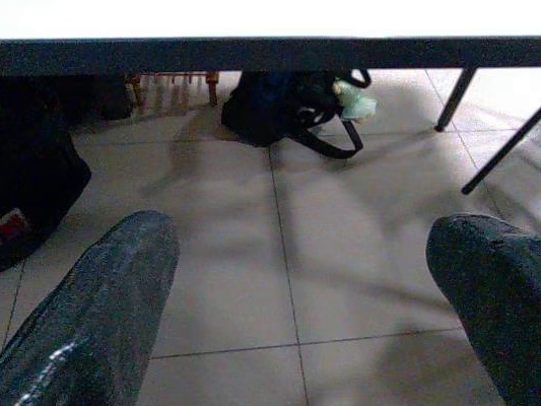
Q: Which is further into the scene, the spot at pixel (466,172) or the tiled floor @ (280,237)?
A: It's the spot at pixel (466,172).
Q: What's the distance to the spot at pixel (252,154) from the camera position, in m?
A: Its depth is about 1.047 m.
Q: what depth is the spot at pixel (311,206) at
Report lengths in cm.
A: 97.6 cm, roughly.
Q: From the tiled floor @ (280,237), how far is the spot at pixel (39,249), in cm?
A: My estimate is 51.9 cm.
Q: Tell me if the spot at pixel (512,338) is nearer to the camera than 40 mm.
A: no
